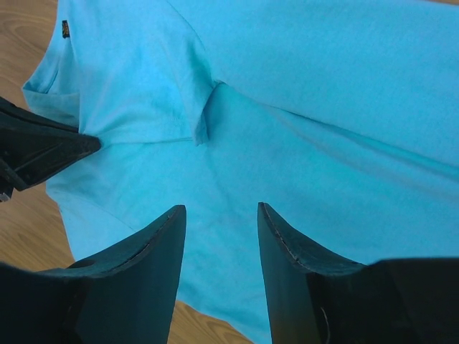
What depth does the camera see the t-shirt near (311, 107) at?
1. 148 millimeters 2. 216 millimeters
2
Is the pointing axis of your fingers within 34 millimeters of the t-shirt?
1. No 2. Yes
1
